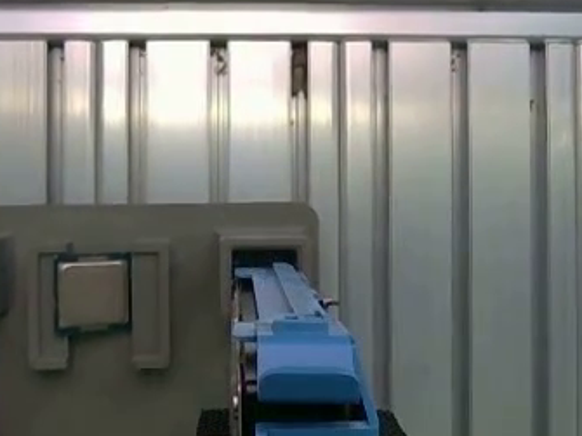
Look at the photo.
<question>Would a finger opening of 70 millimeters be too small for the small square silver chip?
[a] No [b] Yes</question>
<answer>a</answer>
<question>Toward which side of the image, left or right, must the small square silver chip move to be horizontally centred?
[a] left [b] right</question>
<answer>b</answer>
